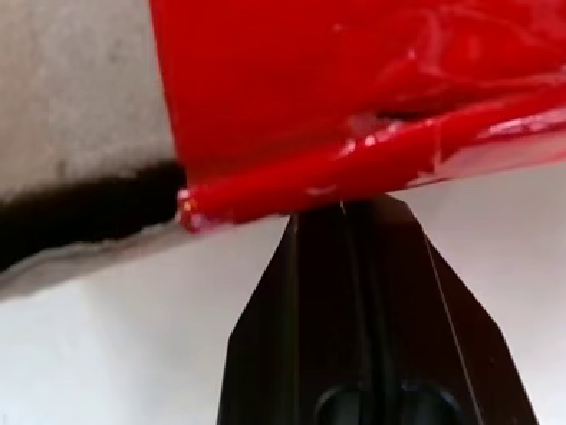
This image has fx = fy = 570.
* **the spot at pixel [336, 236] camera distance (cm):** 7.1
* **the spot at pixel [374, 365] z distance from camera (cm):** 6.3
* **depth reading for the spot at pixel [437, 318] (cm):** 6.6
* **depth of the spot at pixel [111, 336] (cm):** 12.3
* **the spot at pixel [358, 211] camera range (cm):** 7.2
